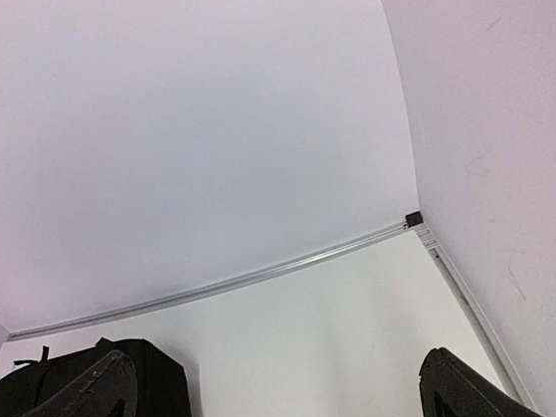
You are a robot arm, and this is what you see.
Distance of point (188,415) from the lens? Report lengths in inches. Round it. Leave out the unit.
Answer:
16
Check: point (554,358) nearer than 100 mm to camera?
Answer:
No
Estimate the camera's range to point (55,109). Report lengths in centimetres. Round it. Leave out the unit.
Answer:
45
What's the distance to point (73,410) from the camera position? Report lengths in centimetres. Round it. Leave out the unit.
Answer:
6
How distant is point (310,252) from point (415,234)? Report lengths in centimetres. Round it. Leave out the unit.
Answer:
20
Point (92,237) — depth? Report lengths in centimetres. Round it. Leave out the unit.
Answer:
59
